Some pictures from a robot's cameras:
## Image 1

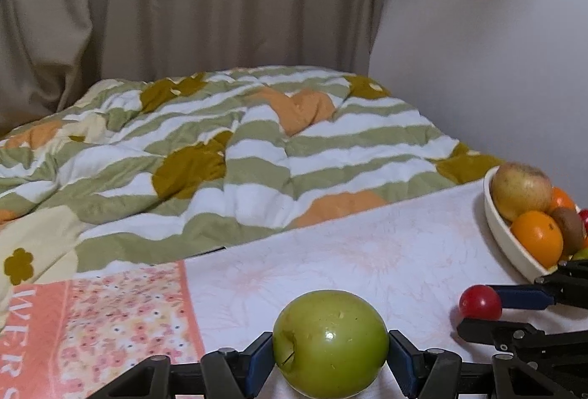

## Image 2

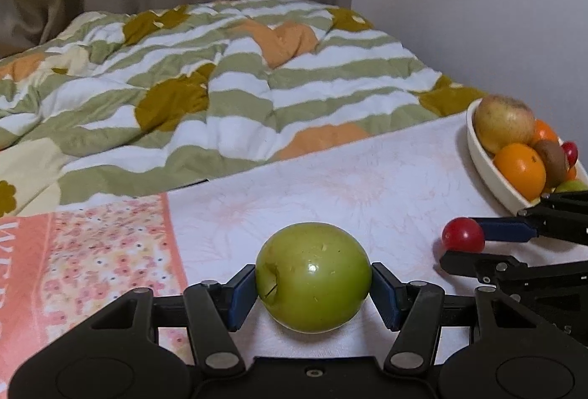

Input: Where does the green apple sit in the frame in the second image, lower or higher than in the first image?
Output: higher
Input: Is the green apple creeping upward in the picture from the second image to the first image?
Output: no
